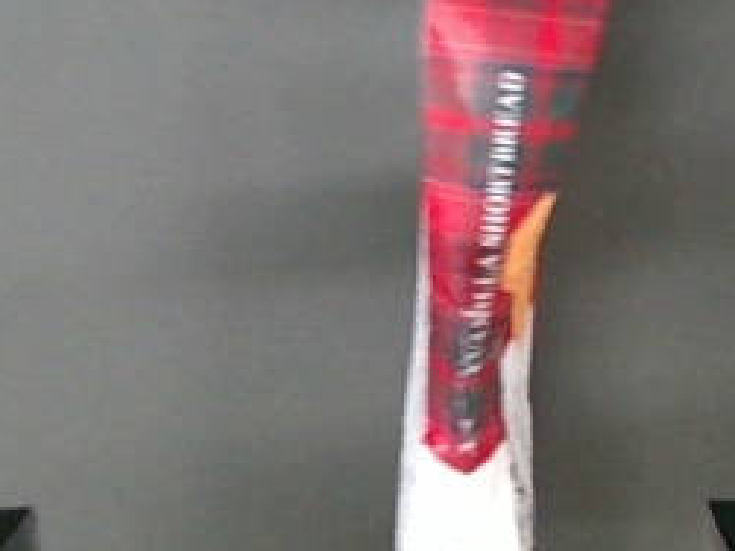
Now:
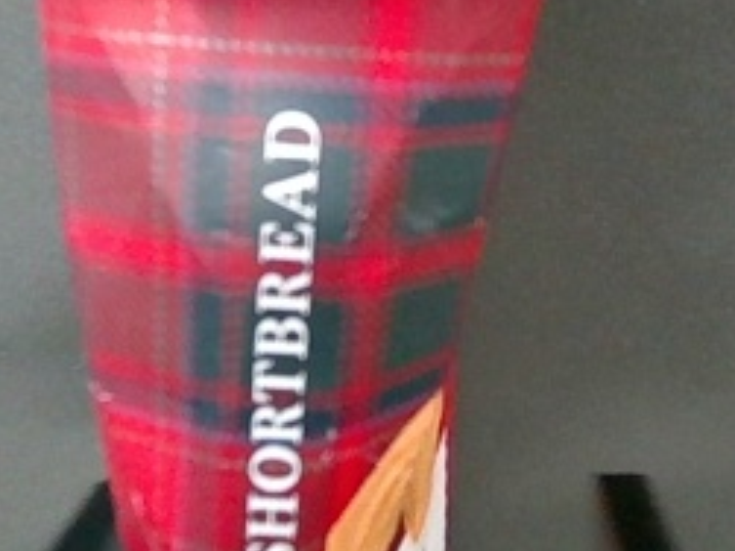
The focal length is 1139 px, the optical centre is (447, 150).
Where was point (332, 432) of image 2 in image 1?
[520, 192]
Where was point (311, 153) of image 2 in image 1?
[519, 88]
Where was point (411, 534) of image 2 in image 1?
[533, 251]
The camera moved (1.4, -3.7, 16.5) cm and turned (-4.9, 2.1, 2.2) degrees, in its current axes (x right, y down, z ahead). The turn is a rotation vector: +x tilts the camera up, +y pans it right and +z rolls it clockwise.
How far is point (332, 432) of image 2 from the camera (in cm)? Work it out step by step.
Match in image 1: (520, 192)
Lens distortion: small
With the camera's turn undone = (520, 192) rotated by (4.9, -2.1, -2.2) degrees = (478, 93)
Parallax in y = 93 - 432 = -339 px
Pixels from centre = 93 - 150 = -57 px
Depth = (focal length × move down - pixels from centre × move ahead) / parallax = (1139 × (-3.7) - (-57) × 16.5) / (-339) = (-4214.3 - (-940.5)) / (-339) = -3273.8 / (-339) = 9.7 cm
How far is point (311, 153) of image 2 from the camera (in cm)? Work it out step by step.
Match in image 1: (519, 88)
Lens distortion: small
With the camera's turn undone = (519, 88) rotated by (4.9, -2.1, -2.2) degrees = (473, -12)
Parallax in y = -12 - 153 = -165 px
Pixels from centre = -12 - 150 = -162 px
Depth = (focal length × move down - pixels from centre × move ahead) / parallax = (1139 × (-3.7) - (-162) × 16.5) / (-165) = (-4214.3 - (-2673)) / (-165) = -1541.3 / (-165) = 9.3 cm
